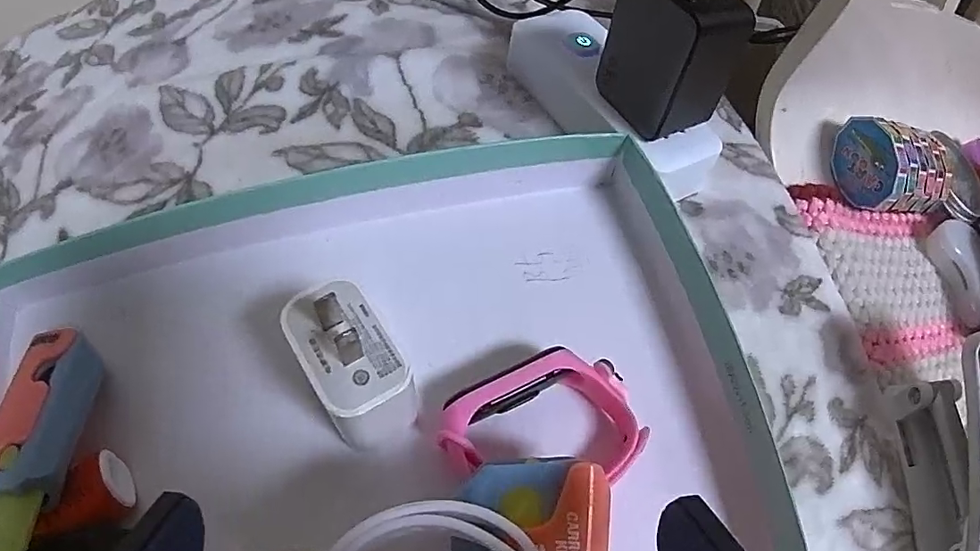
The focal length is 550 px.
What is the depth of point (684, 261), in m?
0.189
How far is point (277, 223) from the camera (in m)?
0.213
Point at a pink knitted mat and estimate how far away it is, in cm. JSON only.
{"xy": [890, 262], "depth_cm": 23.7}
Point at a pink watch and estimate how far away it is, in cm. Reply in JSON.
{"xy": [551, 414], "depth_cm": 18.8}
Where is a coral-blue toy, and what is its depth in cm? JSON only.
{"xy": [37, 414], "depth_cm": 15.5}
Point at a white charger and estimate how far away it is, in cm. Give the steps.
Location: (350, 382)
Edges: (310, 384), (391, 337)
Apparent span = √((391 − 310)² + (384 − 337)²) = 94 px
Actual span ≈ 2.6 cm
Depth = focal length × actual span ÷ apparent span = 550 × 2.6 ÷ 94 = 15.2 cm
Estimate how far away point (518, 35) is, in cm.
24.6
